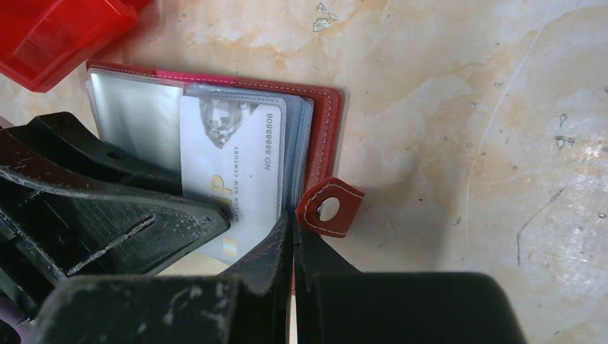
Is it the case that the spot at (61,217) lies farther from the camera than the spot at (104,120)?
(A) Yes
(B) No
Answer: B
How distant is the spot at (304,212) from the spot at (485,24)?
(A) 35.0 cm
(B) 18.3 cm
(C) 67.0 cm
(D) 9.5 cm
Answer: D
What distance is the spot at (304,212) from the camera at?
(A) 12.8 cm
(B) 21.4 cm
Answer: A
Please report the distance between the lens and the spot at (444,177).
(A) 51.0 cm
(B) 12.0 cm
(C) 5.8 cm
(D) 24.8 cm
Answer: B
Looking at this photo, what's the depth of the spot at (395,90)?
(A) 12.5 cm
(B) 23.8 cm
Answer: A
